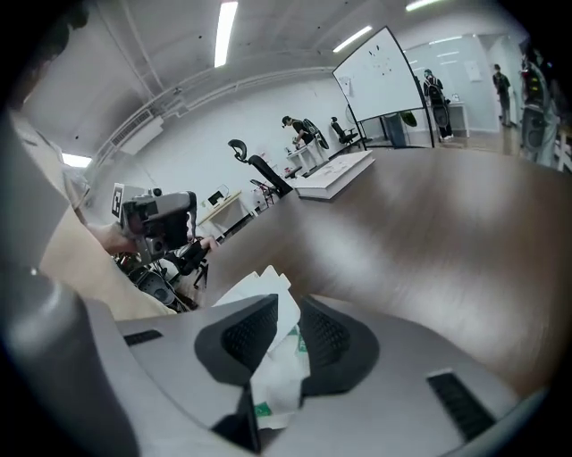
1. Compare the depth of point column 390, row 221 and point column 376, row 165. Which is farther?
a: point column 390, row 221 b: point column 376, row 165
b
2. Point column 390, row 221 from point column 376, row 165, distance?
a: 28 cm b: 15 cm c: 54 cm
a
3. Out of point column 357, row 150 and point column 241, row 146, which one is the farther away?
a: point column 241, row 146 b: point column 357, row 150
b
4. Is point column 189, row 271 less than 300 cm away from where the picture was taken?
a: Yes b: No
a
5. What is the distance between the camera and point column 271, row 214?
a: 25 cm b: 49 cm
b
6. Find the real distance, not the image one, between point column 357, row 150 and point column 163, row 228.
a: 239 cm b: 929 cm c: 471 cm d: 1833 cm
c
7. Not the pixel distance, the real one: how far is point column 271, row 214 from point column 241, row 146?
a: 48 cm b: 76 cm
b
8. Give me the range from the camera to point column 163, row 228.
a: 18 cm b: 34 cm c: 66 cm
a
